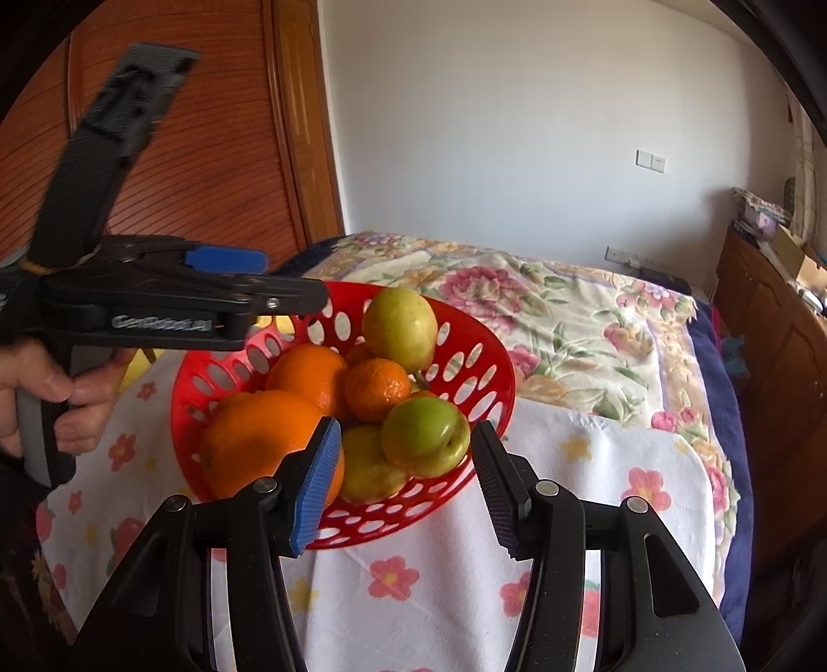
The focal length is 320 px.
Looking at the gripper camera image, is the green apple narrower than 3 centimetres?
No
The white flowered cloth at (594, 464) is where the green apple has to end up. Which way does it move, left or right?
right
Which 3D move takes the red perforated basket at (480, 356) to the green apple at (427, 434), stated as camera left/right, up/down and forward/back distances? In centimeters, please. Round it. Count right and down and forward as positive.
[-4, +4, -6]
In the frame, which way do you look from the white flowered cloth at (594, 464) to find the red perforated basket at (480, 356): down or up?
up
